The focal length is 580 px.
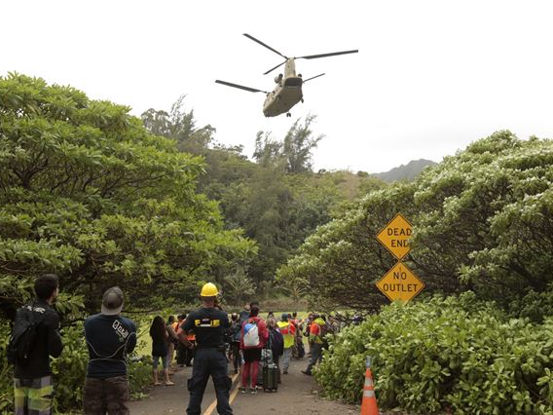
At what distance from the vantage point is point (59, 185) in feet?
38.4

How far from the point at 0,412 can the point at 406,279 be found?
23.0 feet

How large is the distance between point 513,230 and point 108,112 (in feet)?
26.5

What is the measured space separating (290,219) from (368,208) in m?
52.8

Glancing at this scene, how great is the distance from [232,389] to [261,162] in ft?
211

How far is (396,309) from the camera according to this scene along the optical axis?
34.8ft

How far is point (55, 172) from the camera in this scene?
11.7 metres

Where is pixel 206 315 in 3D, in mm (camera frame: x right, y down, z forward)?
(-895, 1385, 7481)

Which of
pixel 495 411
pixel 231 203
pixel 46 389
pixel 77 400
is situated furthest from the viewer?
pixel 231 203

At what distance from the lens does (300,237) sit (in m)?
65.0

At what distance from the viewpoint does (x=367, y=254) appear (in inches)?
578

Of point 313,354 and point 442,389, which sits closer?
point 442,389

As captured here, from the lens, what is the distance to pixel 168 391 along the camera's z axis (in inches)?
470

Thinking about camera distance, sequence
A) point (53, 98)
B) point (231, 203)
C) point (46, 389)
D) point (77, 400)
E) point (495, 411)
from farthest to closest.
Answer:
point (231, 203) → point (53, 98) → point (77, 400) → point (495, 411) → point (46, 389)

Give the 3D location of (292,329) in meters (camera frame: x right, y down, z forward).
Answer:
(0.44, 3.36, 15.95)

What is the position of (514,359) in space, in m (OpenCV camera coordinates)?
(3.02, 1.94, 7.30)

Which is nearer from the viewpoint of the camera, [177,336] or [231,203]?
[177,336]

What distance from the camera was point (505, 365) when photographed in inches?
290

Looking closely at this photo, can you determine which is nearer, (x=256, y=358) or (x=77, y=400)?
(x=77, y=400)

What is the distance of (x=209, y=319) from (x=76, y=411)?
352 centimetres

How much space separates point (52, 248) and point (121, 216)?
1523 millimetres

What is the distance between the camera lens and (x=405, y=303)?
35.4 ft

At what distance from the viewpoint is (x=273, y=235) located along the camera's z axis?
206 feet
